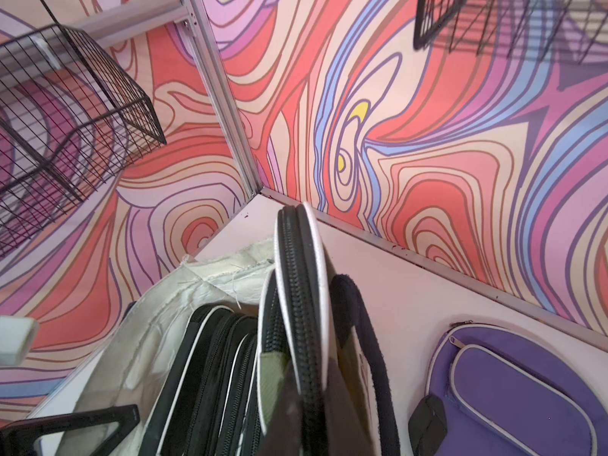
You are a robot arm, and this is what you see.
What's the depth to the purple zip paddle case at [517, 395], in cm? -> 30.5 centimeters
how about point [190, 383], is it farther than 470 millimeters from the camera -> nope
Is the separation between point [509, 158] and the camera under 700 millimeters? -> yep
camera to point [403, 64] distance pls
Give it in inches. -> 12.4 inches
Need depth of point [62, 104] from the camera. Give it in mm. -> 361 millimeters
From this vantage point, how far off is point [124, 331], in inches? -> 9.7 inches
